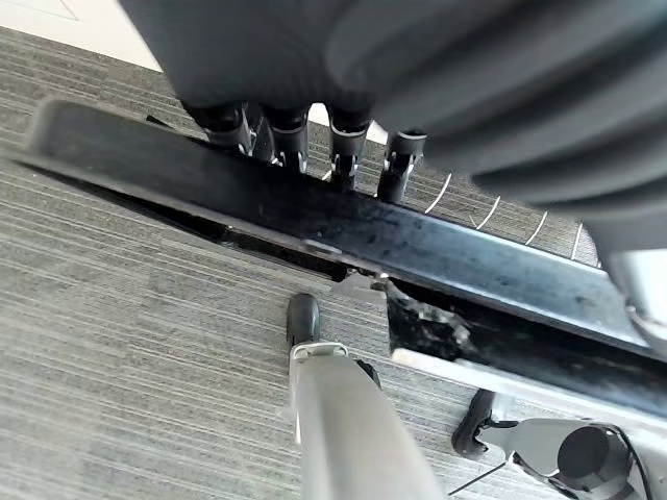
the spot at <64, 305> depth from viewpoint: 0.637 m
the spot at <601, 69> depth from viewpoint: 0.052 m
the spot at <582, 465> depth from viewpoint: 0.396 m
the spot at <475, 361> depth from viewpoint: 0.082 m
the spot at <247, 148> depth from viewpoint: 0.128 m
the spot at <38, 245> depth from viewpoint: 0.634 m
